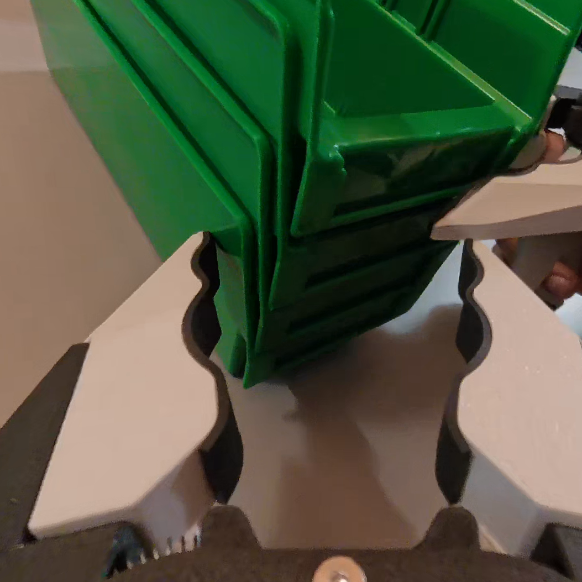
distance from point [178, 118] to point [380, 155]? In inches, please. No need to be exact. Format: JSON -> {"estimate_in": 3}
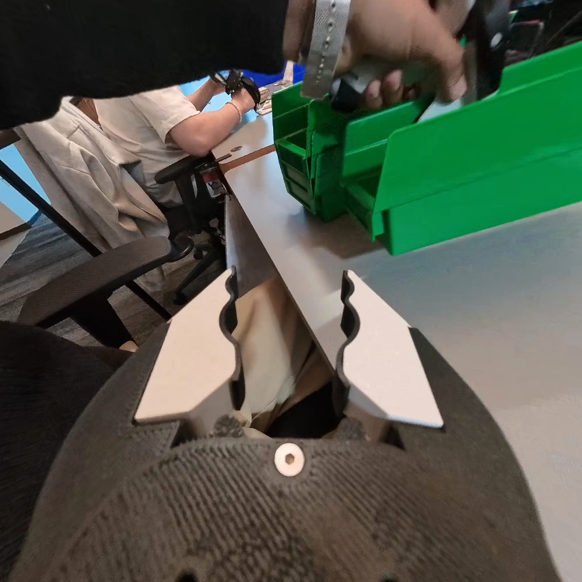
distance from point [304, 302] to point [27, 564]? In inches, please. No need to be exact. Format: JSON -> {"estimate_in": 10}
